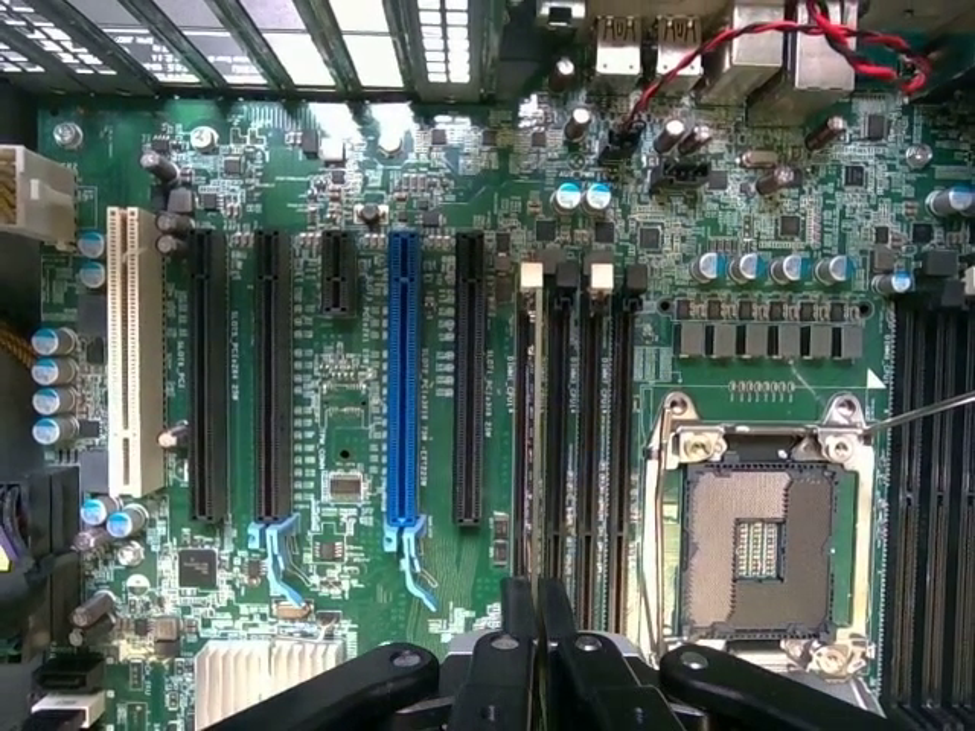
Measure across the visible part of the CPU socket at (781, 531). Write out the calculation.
Actual span ≈ 7.8 cm
Opposite edges: (644, 525), (872, 536)
Apparent span = sqrt((872 - 644)^2 + (536 - 525)^2) = 228 px
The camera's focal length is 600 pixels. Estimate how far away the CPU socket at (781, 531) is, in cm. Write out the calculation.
Depth = focal length * actual span / apparent span = 600 * 7.8 / 228 = 20.5 cm
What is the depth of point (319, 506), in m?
0.195
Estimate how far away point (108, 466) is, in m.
0.188
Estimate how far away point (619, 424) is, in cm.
19.4
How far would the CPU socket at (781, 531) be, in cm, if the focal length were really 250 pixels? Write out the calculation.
Depth = focal length * actual span / apparent span = 250 * 7.8 / 228 = 8.6 cm
